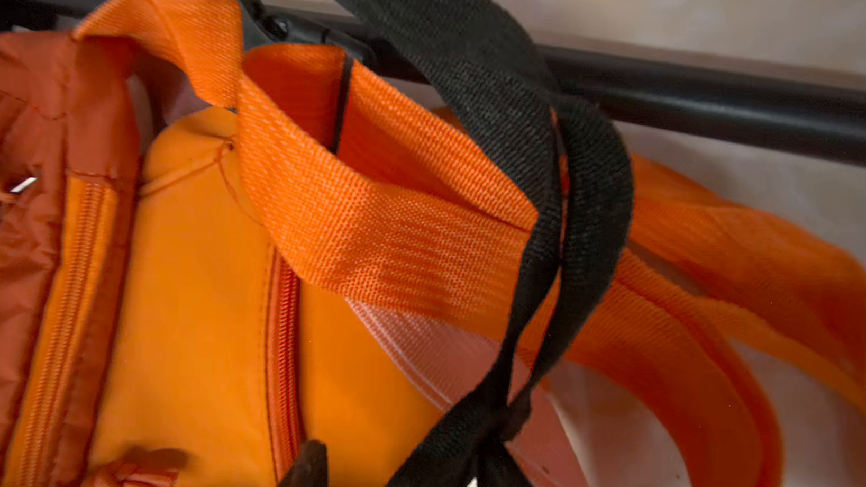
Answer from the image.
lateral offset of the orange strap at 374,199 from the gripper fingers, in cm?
Left 1.3 centimetres.
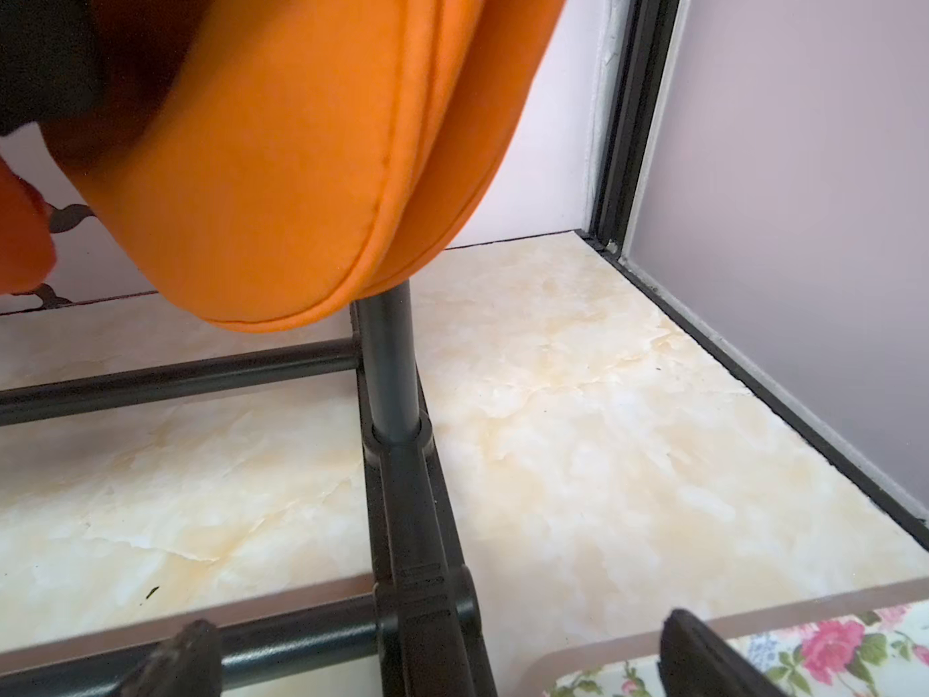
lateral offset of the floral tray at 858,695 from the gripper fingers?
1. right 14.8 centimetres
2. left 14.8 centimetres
1. right 14.8 centimetres
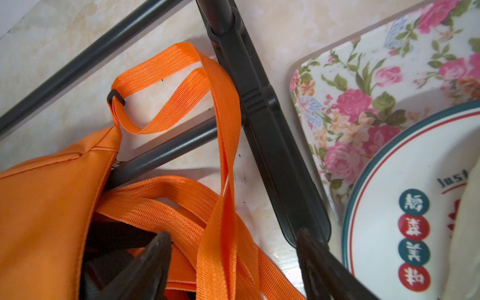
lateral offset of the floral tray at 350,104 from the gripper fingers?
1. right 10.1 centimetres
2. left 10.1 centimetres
1. right 10.1 centimetres
